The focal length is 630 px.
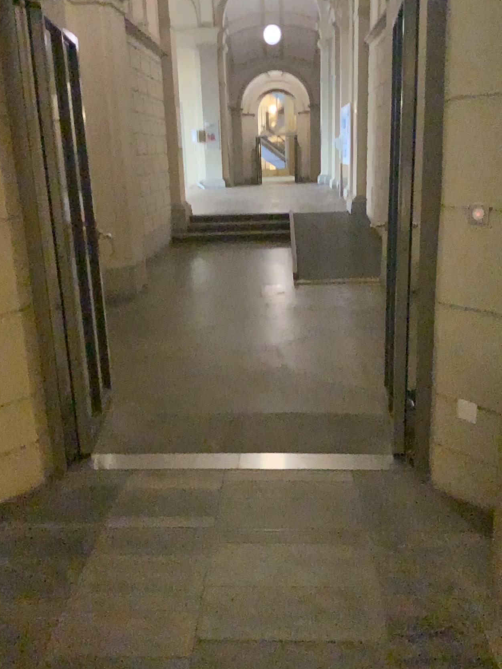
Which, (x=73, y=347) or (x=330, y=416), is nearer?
(x=73, y=347)

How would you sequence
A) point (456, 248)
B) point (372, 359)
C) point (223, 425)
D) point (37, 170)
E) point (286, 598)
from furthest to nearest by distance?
1. point (372, 359)
2. point (223, 425)
3. point (37, 170)
4. point (456, 248)
5. point (286, 598)

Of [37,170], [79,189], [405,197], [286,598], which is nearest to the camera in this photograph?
[286,598]

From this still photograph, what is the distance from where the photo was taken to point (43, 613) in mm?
2127

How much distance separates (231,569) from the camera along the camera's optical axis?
2320mm

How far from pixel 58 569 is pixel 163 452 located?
0.95 m

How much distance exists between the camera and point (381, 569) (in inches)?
90.7

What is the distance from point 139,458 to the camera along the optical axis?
125 inches

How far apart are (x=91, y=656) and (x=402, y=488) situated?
1.47 metres

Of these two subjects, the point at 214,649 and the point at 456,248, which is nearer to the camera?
the point at 214,649

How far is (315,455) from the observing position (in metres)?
3.13

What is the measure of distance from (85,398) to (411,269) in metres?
1.73

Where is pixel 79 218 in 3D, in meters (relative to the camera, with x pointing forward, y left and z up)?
(3.27, 0.89, 0.60)

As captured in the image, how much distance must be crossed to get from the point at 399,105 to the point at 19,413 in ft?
7.16

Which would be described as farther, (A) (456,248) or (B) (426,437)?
(B) (426,437)

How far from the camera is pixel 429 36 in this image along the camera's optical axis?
244 cm

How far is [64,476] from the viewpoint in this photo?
302 cm

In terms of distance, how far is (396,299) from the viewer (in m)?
3.28

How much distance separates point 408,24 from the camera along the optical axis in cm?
258

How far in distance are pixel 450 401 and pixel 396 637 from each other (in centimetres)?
105

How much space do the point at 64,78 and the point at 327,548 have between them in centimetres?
245

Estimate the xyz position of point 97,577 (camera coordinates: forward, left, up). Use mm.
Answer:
(2300, 550, -870)

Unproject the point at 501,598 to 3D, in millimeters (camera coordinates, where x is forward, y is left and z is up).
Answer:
(2102, -813, -858)
